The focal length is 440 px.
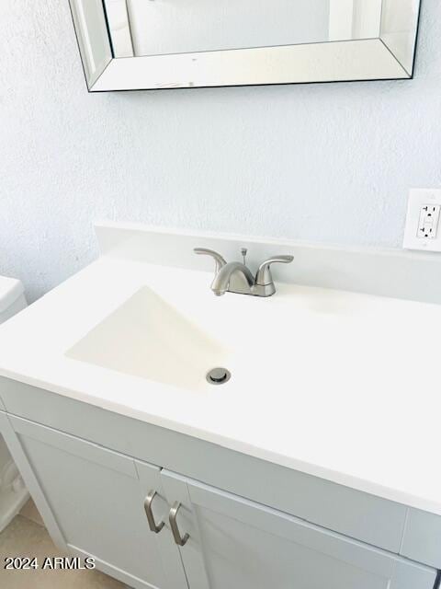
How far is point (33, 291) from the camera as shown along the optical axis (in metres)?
1.57

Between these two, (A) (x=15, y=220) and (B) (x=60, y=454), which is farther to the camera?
(A) (x=15, y=220)

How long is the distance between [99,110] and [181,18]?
31 cm

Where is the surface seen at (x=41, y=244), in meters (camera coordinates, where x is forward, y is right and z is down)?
(1.42, -0.58, -0.16)

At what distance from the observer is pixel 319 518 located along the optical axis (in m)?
0.71

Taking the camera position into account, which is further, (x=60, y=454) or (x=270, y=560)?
(x=60, y=454)

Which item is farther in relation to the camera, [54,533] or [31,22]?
[54,533]

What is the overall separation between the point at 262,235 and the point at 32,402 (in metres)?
0.64

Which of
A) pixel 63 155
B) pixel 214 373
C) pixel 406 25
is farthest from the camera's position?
pixel 63 155

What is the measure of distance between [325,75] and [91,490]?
3.37 feet

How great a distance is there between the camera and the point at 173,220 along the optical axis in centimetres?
115

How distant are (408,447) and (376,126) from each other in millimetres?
587

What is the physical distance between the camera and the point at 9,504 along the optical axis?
1604 mm

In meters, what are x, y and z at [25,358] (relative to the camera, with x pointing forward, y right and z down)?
(0.89, -0.40, 0.13)

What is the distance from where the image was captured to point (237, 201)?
105cm

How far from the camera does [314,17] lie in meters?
0.81

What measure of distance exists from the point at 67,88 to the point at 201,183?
418 millimetres

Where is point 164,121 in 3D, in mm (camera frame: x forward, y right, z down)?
(1031, -130, -406)

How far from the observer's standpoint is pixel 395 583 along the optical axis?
0.70m

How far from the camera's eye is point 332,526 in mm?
706

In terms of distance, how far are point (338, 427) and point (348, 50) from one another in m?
0.66

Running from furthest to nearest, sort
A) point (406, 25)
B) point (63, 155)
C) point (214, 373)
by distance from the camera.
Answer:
point (63, 155)
point (214, 373)
point (406, 25)

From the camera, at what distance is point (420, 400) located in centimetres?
75
